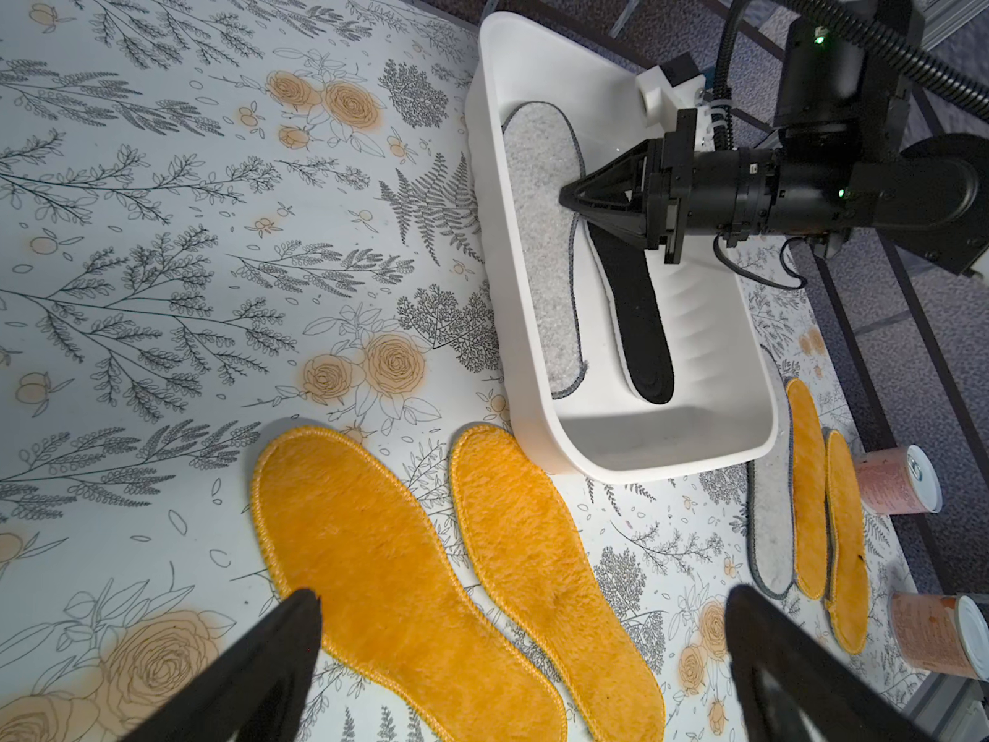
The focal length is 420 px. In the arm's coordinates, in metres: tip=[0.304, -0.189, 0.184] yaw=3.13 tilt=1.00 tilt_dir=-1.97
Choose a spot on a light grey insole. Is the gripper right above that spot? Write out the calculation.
Light grey insole: at (543, 258)
Going straight down, the gripper lands at: (365, 583)
Gap right in the image ~ 0.105 m
Gap up in the image ~ 0.225 m
Image right, in the arm's axes = (cos(yaw), sin(yaw)) = (cos(3.13), sin(3.13)) = (-1.000, 0.012)
Image up, in the arm's axes = (-sin(yaw), cos(yaw)) = (-0.012, -1.000)
Move = gap right * image right + gap up * image up = 0.105 * (-1.000, 0.012) + 0.225 * (-0.012, -1.000) = (-0.108, -0.224) m
New position = tip + move = (0.304, -0.189) + (-0.108, -0.224) = (0.196, -0.413) m
Length of the move = sqrt((-0.108)**2 + (-0.224)**2) = 0.249 m
Lined up (within 0.02 m)? 0.249 >= 0.02, so no
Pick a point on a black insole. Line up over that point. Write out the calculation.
Black insole: at (636, 323)
Going straight down, the gripper lands at: (365, 583)
Gap right in the image ~ 0.210 m
Gap up in the image ~ 0.200 m
Image right, in the arm's axes = (cos(yaw), sin(yaw)) = (cos(3.13), sin(3.13)) = (-1.000, 0.012)
Image up, in the arm's axes = (-sin(yaw), cos(yaw)) = (-0.012, -1.000)
Move = gap right * image right + gap up * image up = 0.210 * (-1.000, 0.012) + 0.200 * (-0.012, -1.000) = (-0.212, -0.197) m
New position = tip + move = (0.304, -0.189) + (-0.212, -0.197) = (0.092, -0.386) m
Length of the move = sqrt((-0.212)**2 + (-0.197)**2) = 0.289 m
Lined up to begin with (within 0.02 m)? 0.289 >= 0.02, so no
